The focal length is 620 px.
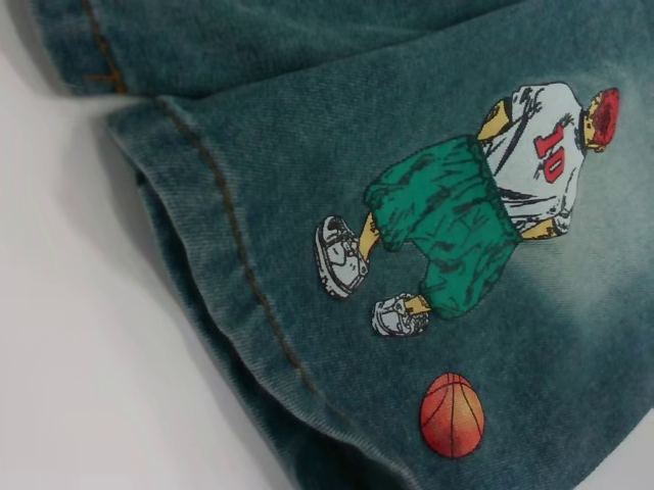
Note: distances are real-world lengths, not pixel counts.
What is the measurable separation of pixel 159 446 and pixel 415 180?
0.116 m

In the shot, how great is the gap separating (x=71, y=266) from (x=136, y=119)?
42 mm

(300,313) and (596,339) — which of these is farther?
(596,339)

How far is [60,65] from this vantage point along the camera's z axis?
0.158m

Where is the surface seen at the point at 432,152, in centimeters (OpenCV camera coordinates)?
(3.9, -3.4, 21.5)

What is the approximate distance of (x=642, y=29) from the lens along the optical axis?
28.3 cm

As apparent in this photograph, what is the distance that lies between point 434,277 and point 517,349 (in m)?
0.045

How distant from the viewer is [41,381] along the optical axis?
0.147 metres

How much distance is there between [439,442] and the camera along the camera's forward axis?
0.661 feet

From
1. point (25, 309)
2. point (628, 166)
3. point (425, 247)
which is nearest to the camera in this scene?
point (25, 309)

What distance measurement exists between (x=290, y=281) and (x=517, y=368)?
3.84 inches

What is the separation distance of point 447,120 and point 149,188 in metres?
0.108

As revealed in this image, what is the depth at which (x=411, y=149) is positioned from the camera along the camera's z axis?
0.209 m

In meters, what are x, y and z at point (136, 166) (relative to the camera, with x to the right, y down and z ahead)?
(-0.047, -0.022, 0.162)

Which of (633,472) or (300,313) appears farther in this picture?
(633,472)

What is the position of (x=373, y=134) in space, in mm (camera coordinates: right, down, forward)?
(17, -37, 198)

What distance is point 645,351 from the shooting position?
26.5 centimetres

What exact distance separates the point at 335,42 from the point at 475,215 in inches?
3.08

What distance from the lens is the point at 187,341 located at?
0.548ft

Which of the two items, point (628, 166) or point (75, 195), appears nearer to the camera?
point (75, 195)

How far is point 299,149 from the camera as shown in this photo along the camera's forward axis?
18.0cm

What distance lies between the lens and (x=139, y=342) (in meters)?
0.160

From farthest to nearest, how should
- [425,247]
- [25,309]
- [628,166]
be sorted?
[628,166], [425,247], [25,309]
